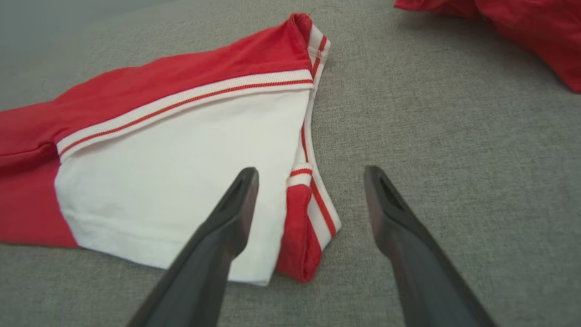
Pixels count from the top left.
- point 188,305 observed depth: 63 millimetres
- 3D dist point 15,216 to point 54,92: 154 millimetres
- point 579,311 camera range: 96 millimetres
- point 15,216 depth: 180 millimetres
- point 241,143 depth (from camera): 171 millimetres
